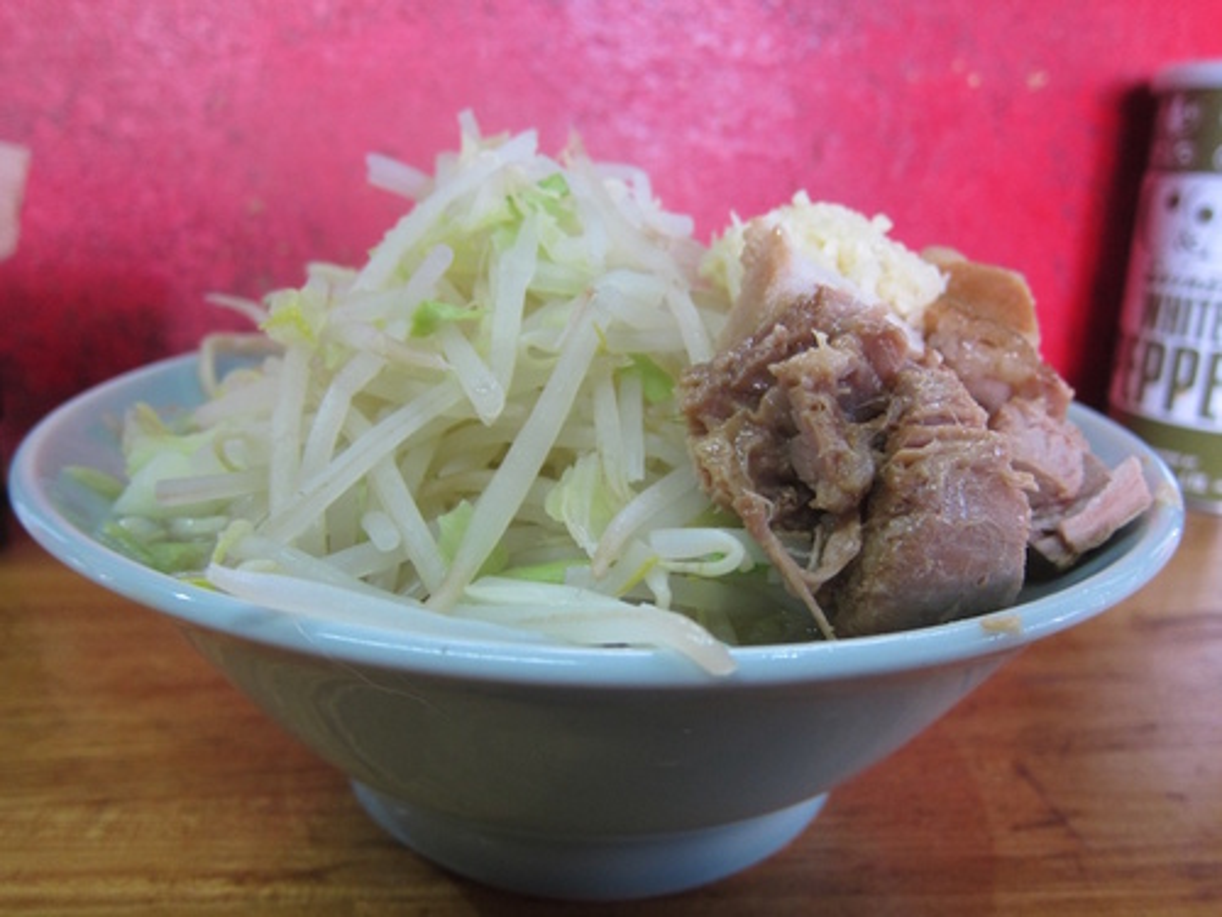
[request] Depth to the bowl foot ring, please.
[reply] 25.0 cm
